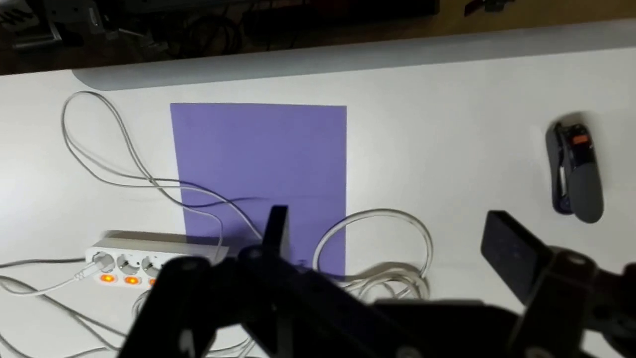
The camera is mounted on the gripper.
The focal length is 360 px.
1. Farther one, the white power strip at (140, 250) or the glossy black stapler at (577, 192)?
white power strip
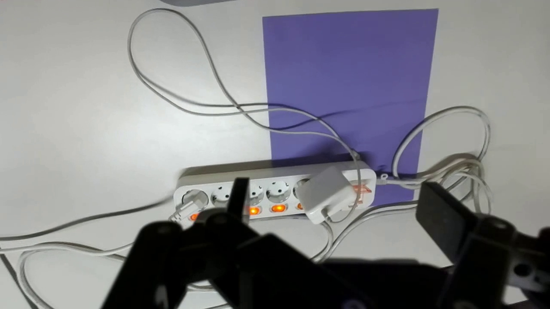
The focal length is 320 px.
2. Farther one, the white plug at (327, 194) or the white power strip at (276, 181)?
white power strip
